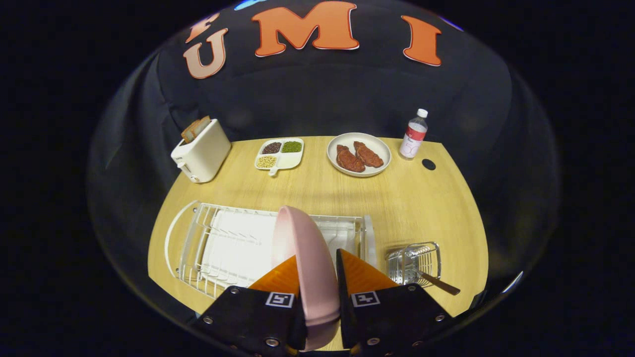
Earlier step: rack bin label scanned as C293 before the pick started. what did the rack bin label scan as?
The rack bin label scanned as C293.

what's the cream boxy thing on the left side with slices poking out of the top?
It's a toaster with bread in it.

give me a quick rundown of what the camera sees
A two-fingered gripper is holding a pink dish up over a white wire rack on a light tabletop. Along the back are a toaster with bread in it, a sectioned dish of small foods, a plate with two brown pieces that look like meat, and a bottle. Big orange letters hang on the dark backdrop behind the table.

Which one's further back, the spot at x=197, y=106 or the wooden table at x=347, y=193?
The spot at x=197, y=106

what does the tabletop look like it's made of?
Light wood or wood laminate

